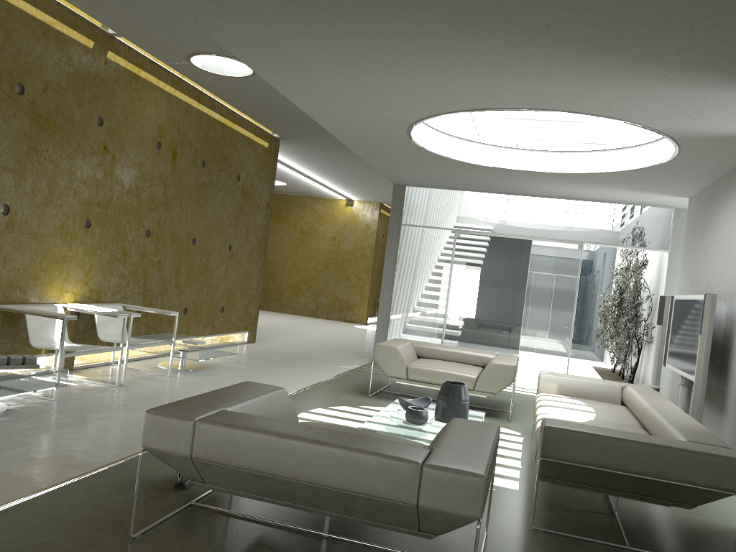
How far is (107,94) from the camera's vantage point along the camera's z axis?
6258 millimetres

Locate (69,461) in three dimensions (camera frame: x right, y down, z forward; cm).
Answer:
(-171, 107, 366)

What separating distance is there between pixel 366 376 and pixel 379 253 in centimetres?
957

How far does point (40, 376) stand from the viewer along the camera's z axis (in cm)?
453

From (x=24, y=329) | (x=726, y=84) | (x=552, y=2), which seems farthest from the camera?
(x=24, y=329)

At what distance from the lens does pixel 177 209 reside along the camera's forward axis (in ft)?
25.2

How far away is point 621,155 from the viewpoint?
263 inches

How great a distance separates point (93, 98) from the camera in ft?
20.0

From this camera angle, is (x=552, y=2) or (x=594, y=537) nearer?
(x=552, y=2)

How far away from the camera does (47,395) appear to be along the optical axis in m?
5.14

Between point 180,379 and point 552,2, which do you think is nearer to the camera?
point 552,2

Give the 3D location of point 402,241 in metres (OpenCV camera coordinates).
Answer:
(0.51, -0.51, 9.52)

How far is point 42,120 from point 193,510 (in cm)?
394

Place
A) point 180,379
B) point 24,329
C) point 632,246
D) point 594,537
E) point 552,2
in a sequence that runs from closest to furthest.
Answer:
point 552,2 < point 594,537 < point 24,329 < point 180,379 < point 632,246

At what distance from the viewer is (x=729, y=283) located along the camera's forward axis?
574 cm

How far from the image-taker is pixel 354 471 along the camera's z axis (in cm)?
251

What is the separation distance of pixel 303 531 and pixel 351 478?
2.49 ft

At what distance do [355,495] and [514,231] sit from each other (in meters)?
7.09

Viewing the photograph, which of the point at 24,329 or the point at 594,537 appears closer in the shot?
the point at 594,537

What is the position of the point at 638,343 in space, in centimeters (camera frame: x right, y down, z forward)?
(388, 96, 914)

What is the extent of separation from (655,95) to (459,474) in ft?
10.2

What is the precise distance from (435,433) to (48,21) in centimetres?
469

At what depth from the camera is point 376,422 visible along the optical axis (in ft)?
15.5
